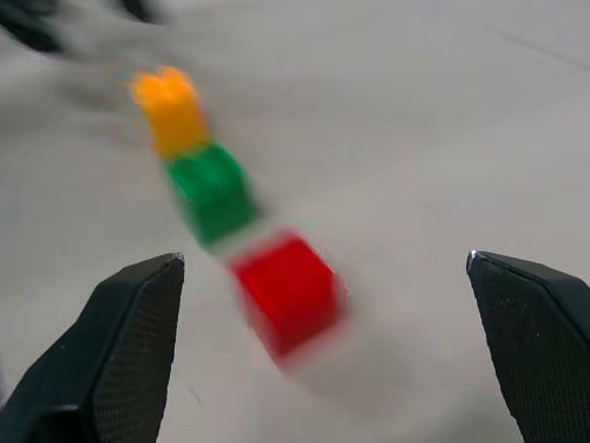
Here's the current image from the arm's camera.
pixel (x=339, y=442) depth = 152 mm
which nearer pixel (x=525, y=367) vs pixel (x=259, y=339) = Pixel (x=525, y=367)
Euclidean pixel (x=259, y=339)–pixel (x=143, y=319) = 115 mm
